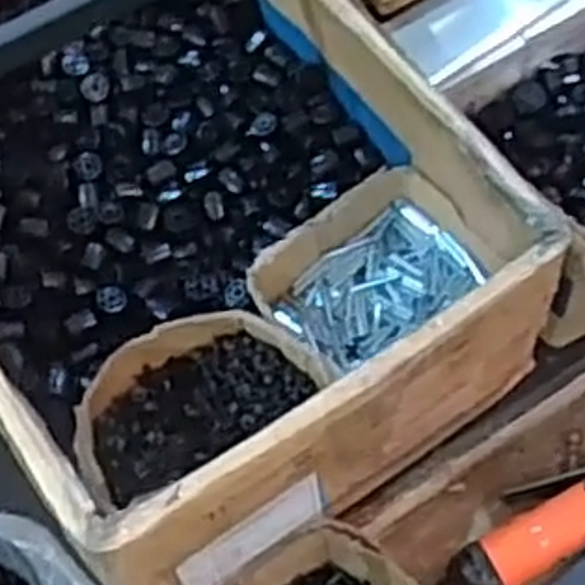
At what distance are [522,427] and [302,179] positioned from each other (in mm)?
250

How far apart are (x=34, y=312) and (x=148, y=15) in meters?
0.277

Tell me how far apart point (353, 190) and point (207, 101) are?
158 millimetres

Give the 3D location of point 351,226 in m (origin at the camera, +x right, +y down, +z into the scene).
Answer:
(0.044, -0.049, 0.873)

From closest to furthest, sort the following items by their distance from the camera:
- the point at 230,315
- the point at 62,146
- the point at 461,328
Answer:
the point at 461,328 < the point at 230,315 < the point at 62,146

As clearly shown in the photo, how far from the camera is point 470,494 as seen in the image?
86.2 cm

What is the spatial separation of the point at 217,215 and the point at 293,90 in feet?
0.383

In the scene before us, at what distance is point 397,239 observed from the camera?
2.885 ft

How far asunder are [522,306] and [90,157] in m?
0.378

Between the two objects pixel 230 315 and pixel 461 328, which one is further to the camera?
pixel 230 315

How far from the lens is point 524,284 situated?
71.5cm

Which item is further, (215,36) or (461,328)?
(215,36)

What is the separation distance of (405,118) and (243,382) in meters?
0.223

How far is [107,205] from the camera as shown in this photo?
0.910 m

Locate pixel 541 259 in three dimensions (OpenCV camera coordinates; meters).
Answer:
(0.152, -0.020, 0.713)

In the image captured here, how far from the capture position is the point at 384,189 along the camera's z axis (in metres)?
0.864

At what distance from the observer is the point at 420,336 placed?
690 millimetres

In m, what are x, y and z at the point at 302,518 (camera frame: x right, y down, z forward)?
(0.007, 0.143, 0.759)

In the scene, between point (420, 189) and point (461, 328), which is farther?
point (420, 189)

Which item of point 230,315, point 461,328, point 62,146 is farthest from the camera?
point 62,146

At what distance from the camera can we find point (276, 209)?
900mm

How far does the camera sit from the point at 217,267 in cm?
89.5

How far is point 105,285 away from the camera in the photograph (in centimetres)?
87.1
